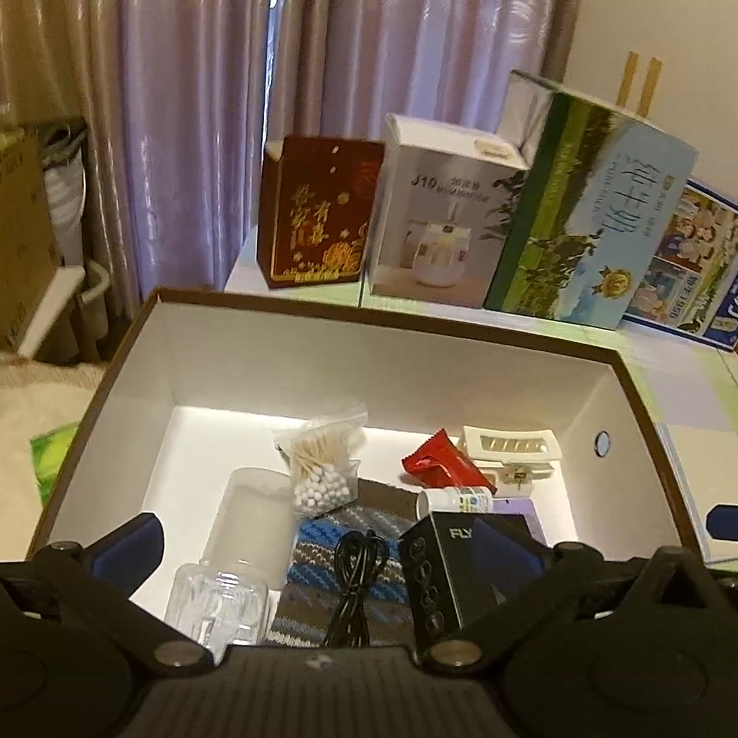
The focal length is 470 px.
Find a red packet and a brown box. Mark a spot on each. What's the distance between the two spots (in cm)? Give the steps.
Red packet: at (438, 462), depth ≈ 33.8 cm
Brown box: at (318, 184), depth ≈ 43.1 cm
Offset across the image ≈ 27.2 cm
Depth offset = 43.1 - 33.8 = 9.3 cm
Total distance = sqrt(offset across the image^2 + depth offset^2) = sqrt(27.2^2 + 9.3^2) = 28.7 cm
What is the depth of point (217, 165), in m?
1.306
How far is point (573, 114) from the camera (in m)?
0.343
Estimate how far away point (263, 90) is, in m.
1.109
